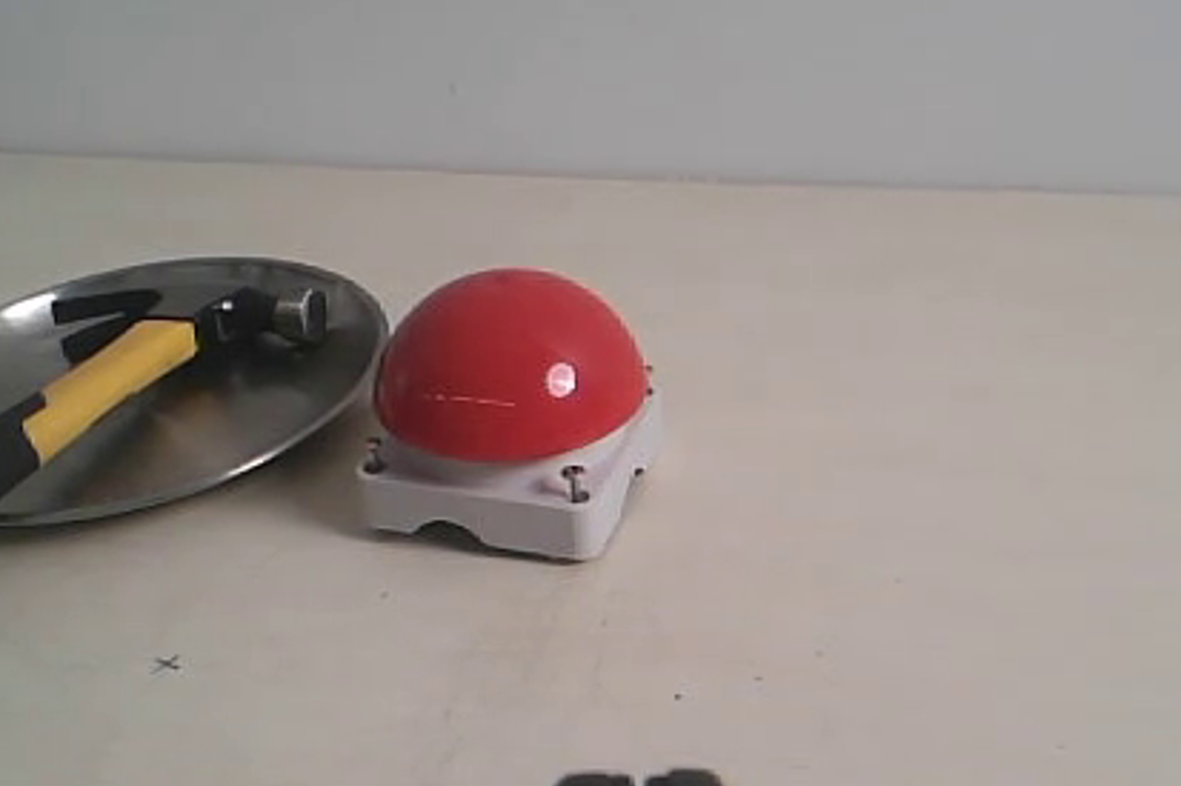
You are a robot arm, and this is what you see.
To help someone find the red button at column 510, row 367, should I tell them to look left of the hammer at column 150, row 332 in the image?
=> No
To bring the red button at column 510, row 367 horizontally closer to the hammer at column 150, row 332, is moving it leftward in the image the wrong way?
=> No
